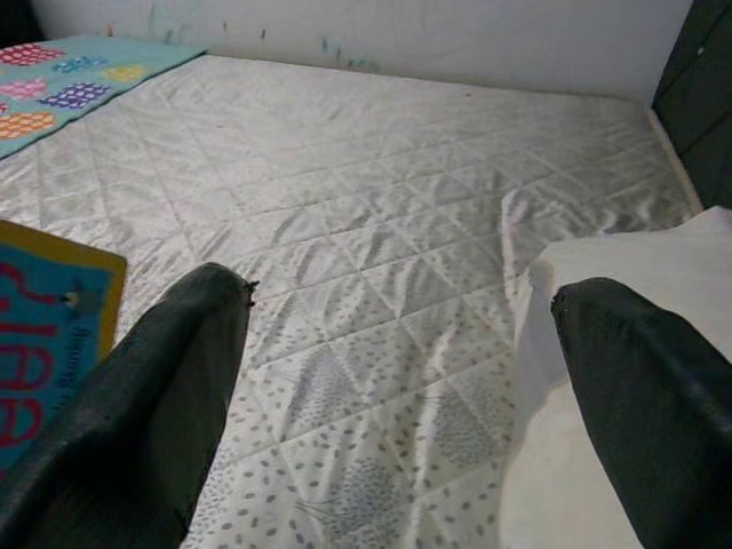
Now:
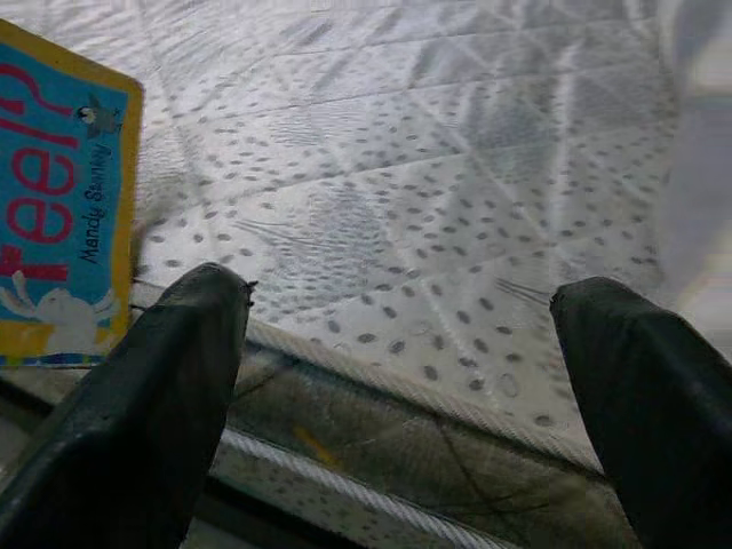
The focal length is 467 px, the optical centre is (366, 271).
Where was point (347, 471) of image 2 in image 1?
out of view
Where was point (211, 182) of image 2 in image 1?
out of view
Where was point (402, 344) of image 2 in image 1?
out of view
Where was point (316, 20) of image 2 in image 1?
hidden
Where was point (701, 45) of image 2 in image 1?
[516, 439]
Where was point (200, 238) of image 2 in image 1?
out of view
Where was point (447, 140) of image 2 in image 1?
[304, 531]
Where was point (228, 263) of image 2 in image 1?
out of view
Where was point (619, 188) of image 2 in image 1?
out of view
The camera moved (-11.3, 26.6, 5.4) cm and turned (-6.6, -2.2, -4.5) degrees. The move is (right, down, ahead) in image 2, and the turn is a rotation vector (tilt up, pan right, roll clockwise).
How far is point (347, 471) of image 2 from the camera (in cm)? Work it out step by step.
Match in image 1: out of view, so can't triangulate
Depth ≈ 23.2 cm
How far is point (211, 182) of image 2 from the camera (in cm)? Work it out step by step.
Match in image 1: out of view, so can't triangulate
Depth ≈ 30.6 cm
